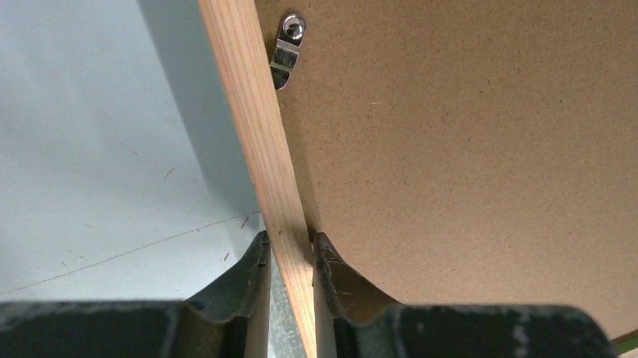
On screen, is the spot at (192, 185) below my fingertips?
no
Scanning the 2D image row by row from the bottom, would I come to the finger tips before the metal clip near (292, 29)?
yes
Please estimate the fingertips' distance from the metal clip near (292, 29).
8.2 cm
